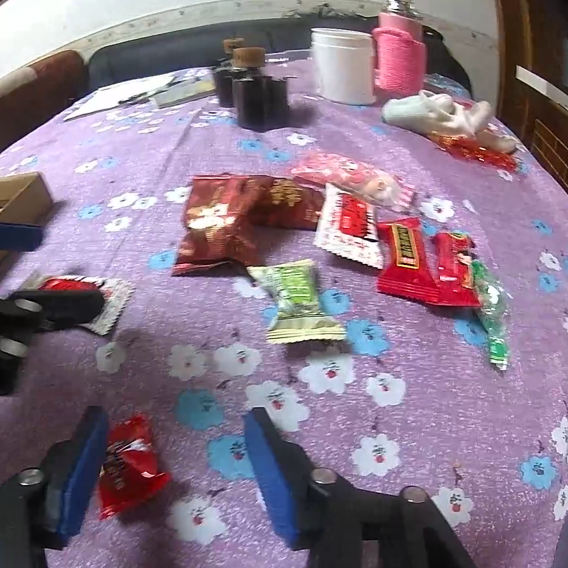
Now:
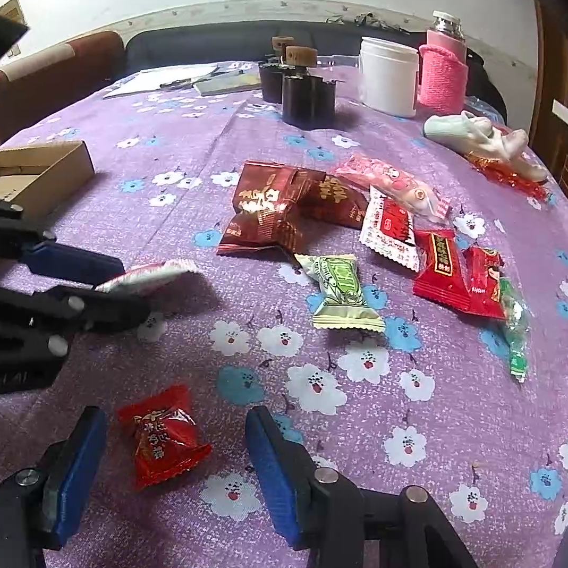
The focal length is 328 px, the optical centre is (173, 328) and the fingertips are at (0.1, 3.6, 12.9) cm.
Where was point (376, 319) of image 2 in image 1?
[335, 326]
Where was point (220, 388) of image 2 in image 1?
[179, 414]
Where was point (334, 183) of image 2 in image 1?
[287, 186]
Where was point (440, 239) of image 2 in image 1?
[403, 230]
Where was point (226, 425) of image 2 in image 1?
[185, 451]
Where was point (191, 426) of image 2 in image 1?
[151, 454]
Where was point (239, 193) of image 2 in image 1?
[187, 211]
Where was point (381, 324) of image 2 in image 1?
[340, 332]
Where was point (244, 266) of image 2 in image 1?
[199, 285]
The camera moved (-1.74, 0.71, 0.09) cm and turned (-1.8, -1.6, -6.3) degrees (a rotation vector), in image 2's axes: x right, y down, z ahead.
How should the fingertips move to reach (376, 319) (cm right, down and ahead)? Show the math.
Match in image 1: (335, 326)
Lens distortion: too large to triangulate
Depth by eye ≈ 12.3 cm
Right of the camera ≈ 8.8 cm
Down from the camera ≈ -0.4 cm
Offset = (right, down, depth) - fingertips = (8.8, -0.4, 12.3) - (0.1, 3.6, 12.9) = (8.7, -4.0, -0.6) cm
Would closing now pinch that exact spot? no
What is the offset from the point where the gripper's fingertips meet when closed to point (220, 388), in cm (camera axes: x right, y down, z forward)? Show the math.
Match in image 1: (179, 414)
Lens distortion: small
Corrected for the turn = (179, 414) rotated by (1.8, 1.6, 6.3) degrees = (179, 404)
Shift in x = 179 - 220 = -41 px
Pixels from centre = 179 - 173 = 6 px
Depth = (focal length * move right - pixels from centre * move ahead) / shift = (328 * (-1.74) - 6 * 0.09) / (-41) = (-570.72 - 0.54) / (-41) = -571.26 / (-41) = 13.9 cm
Right of the camera = (x - centre x) * depth / focal length = (220 - 173) * 13.9 / 328 = 2.0 cm
Down from the camera = (y - centre y) * depth / focal length = (388 - 328) * 13.9 / 328 = 2.5 cm
Offset = (right, down, depth) - fingertips = (2.0, 2.5, 13.9) - (0.1, 3.6, 12.9) = (1.9, -1.1, 1.0) cm
Would closing now pinch that exact spot? maybe
